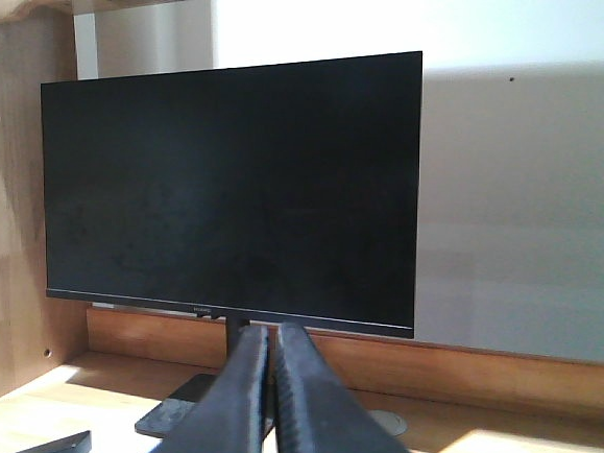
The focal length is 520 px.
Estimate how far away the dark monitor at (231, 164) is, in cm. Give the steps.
True span ≈ 32.6 cm
Edge pixels: (231, 69), (231, 323)
Span in pixels = 323 − 69 = 254 px
Depth = focal length × true span ÷ span in pixels = 520 × 32.6 ÷ 254 = 66.7 cm
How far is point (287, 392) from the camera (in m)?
0.091
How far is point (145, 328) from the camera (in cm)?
92.4
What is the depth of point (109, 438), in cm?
67.7
